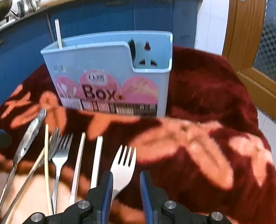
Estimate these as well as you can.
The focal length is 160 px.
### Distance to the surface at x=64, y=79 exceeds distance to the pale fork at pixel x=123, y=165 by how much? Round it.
5 cm farther.

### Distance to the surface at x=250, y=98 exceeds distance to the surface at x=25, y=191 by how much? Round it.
12 cm farther.

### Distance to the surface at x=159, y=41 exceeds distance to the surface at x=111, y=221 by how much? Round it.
9 cm farther.

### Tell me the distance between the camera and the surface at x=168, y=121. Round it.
About 22 cm.

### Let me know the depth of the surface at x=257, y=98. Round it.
Its depth is about 111 cm.

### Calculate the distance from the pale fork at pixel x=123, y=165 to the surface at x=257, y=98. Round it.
Estimated: 146 cm.

